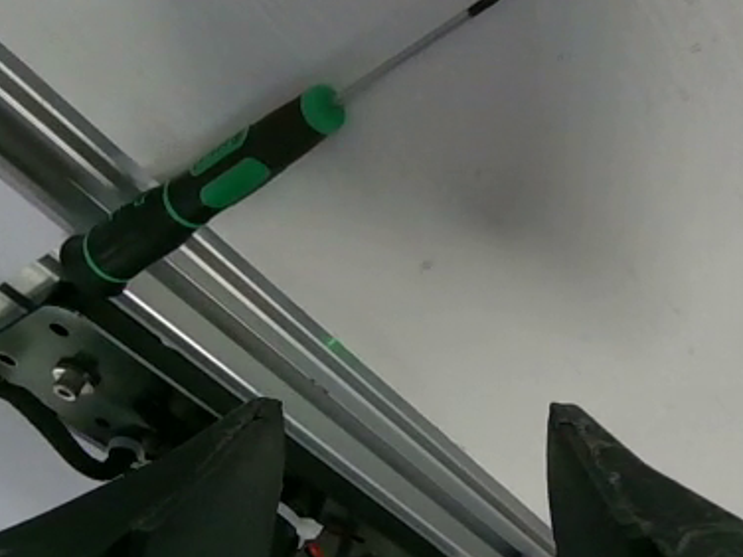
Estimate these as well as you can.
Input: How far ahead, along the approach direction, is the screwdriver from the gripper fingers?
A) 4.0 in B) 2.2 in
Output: B
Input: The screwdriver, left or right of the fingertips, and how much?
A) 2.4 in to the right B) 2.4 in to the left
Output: B
